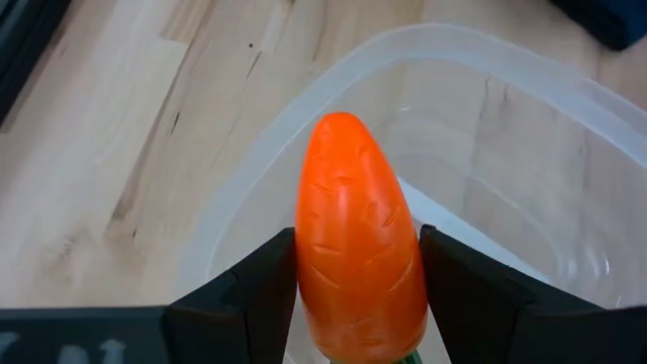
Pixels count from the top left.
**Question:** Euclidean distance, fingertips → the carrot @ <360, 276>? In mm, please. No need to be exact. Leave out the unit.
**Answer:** 28

